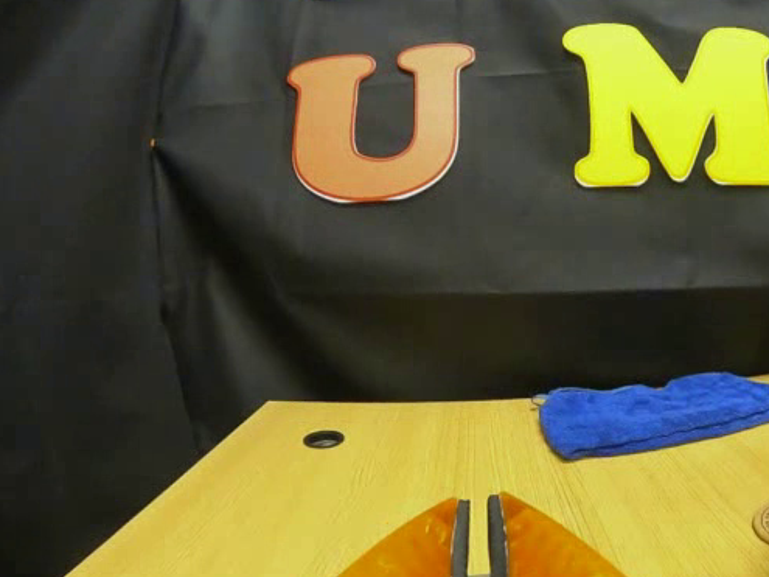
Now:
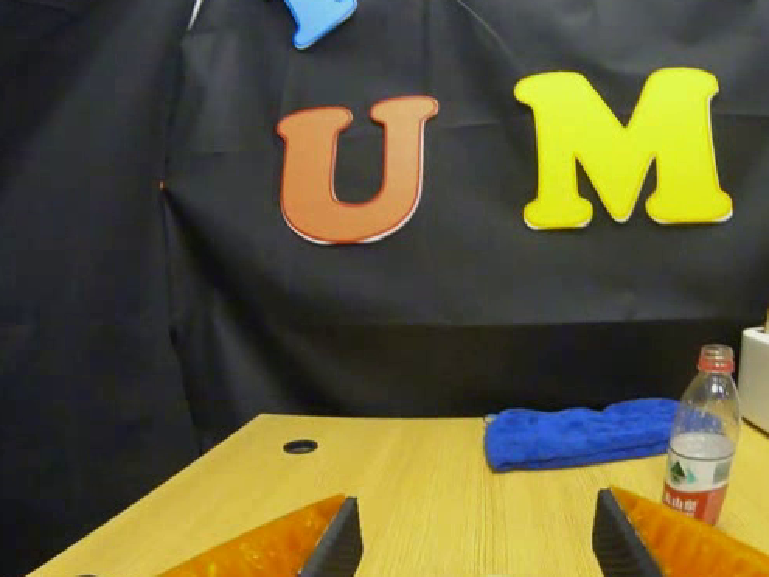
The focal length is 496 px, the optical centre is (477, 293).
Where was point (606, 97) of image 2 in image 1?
[661, 51]
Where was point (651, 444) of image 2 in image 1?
[727, 421]
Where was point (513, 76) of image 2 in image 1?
[560, 26]
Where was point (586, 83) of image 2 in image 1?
[639, 36]
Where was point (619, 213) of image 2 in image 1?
[677, 172]
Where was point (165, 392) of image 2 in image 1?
[156, 379]
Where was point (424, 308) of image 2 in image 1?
[463, 275]
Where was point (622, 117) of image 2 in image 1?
[678, 72]
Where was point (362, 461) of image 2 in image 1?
[403, 453]
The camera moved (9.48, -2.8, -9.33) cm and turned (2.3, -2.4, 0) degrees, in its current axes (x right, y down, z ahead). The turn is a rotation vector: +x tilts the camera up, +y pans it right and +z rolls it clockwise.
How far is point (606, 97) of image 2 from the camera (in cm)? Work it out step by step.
Same point in image 1: (661, 51)
Lens distortion: too large to triangulate
Estimated depth ≈ 75.0 cm
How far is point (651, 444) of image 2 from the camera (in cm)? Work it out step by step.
Same point in image 1: (727, 421)
Lens distortion: too large to triangulate
Estimated depth ≈ 60.6 cm
